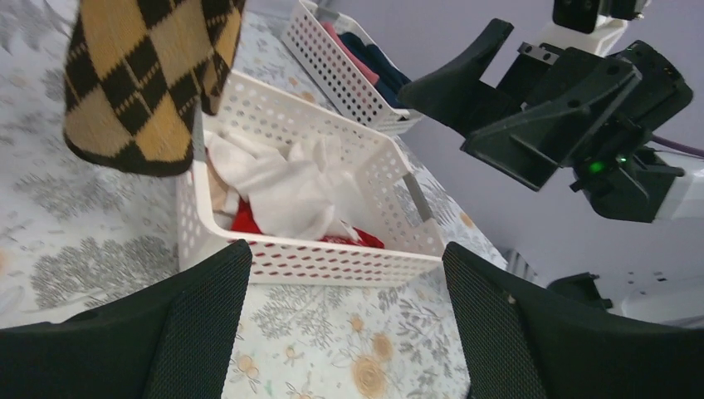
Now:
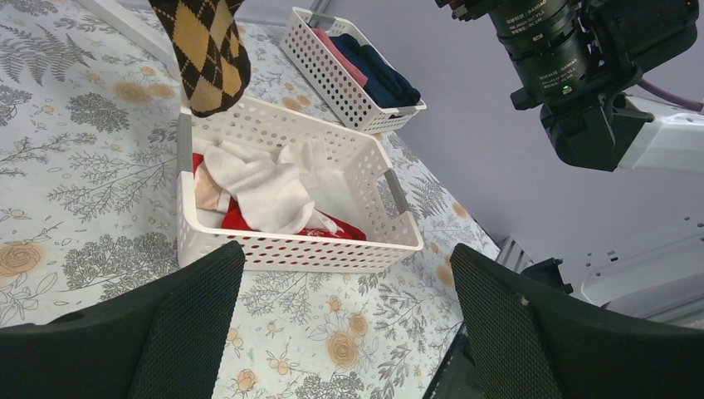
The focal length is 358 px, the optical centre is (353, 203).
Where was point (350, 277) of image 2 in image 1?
[370, 291]
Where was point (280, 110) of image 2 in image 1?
[294, 101]
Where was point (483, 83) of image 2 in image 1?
hidden
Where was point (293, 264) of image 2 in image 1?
[313, 277]
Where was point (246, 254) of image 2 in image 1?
[262, 262]
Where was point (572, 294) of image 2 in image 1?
[609, 309]
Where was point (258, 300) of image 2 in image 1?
[274, 320]
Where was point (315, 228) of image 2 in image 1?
[335, 235]
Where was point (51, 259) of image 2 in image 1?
[14, 268]
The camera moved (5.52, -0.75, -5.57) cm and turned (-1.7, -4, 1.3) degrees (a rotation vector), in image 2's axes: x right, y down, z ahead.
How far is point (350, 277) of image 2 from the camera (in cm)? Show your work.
In image 1: (370, 291)
Lens distortion: small
With the camera's turn undone = (370, 291) rotated by (1.7, 4, -1.3) degrees = (397, 280)
Disparity in x = 397 − 350 = 47 px
Pixels from centre = 397 − 353 = 44 px
Depth = (focal length × move right − pixels from centre × move ahead) ÷ disparity = (358 × 5.52 − 44 × (-5.57)) ÷ 47 = (1976.16 − (-245.08)) ÷ 47 = 2221.24 ÷ 47 = 47.3 cm
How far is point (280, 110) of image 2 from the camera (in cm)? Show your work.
In image 1: (294, 101)
Lens distortion: small
With the camera's turn undone = (294, 101) rotated by (1.7, 4, -1.3) degrees = (317, 92)
Disparity in x = 317 − 280 = 37 px
Pixels from centre = 317 − 353 = -36 px
Depth = (focal length × move right − pixels from centre × move ahead) ÷ disparity = (358 × 5.52 − (-36) × (-5.57)) ÷ 37 = (1976.16 − 200.52) ÷ 37 = 1775.64 ÷ 37 = 48.0 cm
